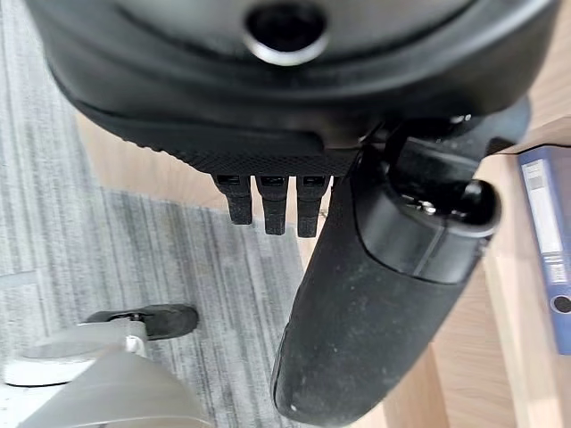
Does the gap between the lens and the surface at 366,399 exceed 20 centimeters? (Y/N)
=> N
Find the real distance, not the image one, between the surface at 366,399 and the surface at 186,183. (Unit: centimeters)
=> 46
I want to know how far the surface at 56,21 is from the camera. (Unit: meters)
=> 0.04
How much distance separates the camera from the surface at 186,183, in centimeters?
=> 47
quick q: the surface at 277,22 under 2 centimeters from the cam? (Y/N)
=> N
